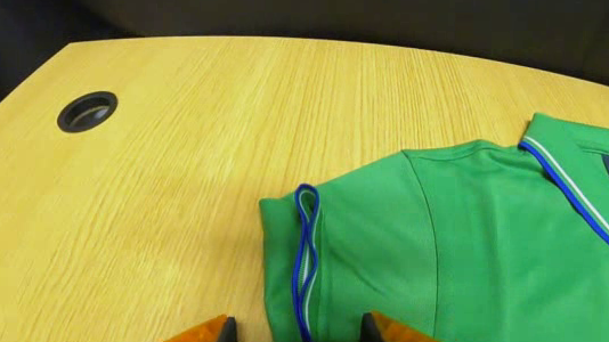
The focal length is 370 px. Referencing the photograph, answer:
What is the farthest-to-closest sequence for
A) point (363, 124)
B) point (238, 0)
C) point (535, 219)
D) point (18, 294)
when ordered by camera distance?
point (238, 0)
point (363, 124)
point (535, 219)
point (18, 294)

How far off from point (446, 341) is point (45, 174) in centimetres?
25.7

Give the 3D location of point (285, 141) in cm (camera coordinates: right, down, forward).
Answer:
(-1.2, -2.0, 22.3)

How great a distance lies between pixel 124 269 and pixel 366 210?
12.7 cm

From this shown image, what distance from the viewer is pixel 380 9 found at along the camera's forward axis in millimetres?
300

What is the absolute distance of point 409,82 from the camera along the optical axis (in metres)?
0.274

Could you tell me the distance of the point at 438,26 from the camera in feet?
0.989

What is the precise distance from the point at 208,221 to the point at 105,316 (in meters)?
0.076

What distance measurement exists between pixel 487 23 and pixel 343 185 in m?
0.242

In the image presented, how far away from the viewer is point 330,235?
0.175 m

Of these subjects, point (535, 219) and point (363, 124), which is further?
point (363, 124)

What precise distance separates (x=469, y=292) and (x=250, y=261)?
4.16 inches

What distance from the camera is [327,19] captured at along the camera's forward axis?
1.040ft

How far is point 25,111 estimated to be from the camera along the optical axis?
0.828 ft

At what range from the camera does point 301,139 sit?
0.224 meters

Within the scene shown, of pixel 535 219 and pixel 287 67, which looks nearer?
pixel 535 219

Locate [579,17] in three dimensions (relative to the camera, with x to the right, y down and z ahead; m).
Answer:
(0.269, -0.172, 0.251)

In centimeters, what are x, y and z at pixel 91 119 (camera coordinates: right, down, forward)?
(-16.3, -4.6, 24.3)

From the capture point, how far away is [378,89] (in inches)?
10.43

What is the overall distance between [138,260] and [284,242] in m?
0.073

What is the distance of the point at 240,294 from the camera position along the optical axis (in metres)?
0.153

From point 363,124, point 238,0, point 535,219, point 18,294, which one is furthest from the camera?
point 238,0
